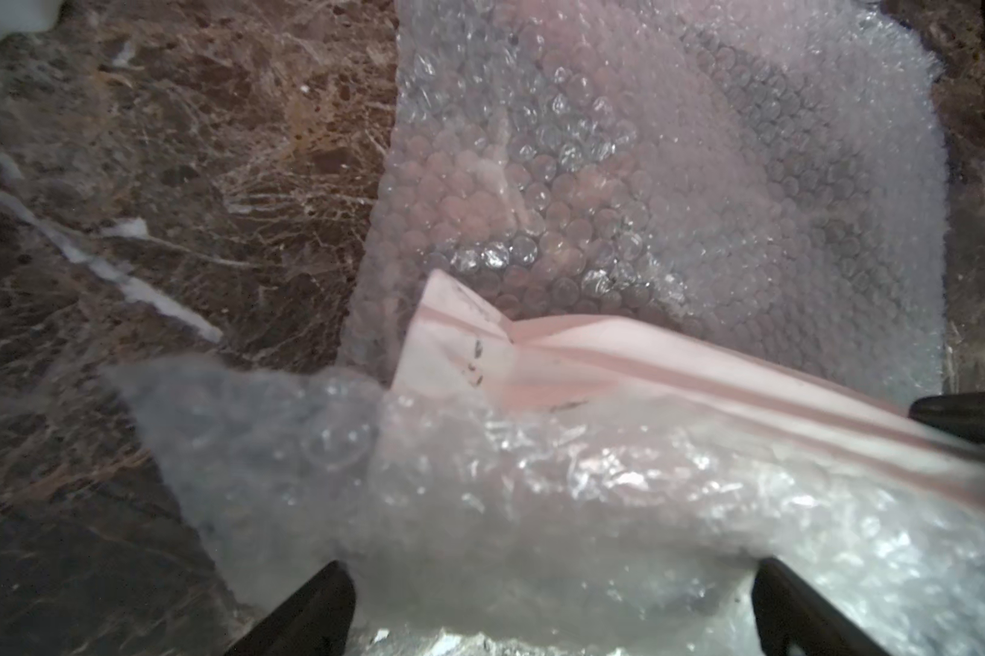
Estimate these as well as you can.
Homework: given the wrist camera view, must the robot's hand move up or down to point directly at the bubble wrap near [683, 164]?
Up

Is the bubble wrap near [683, 164] left or right of the gripper, and by how much?
62 mm right

Along the gripper's pointing direction, how far is the fingertip plane from the bubble wrap near [683, 164]?
144 mm

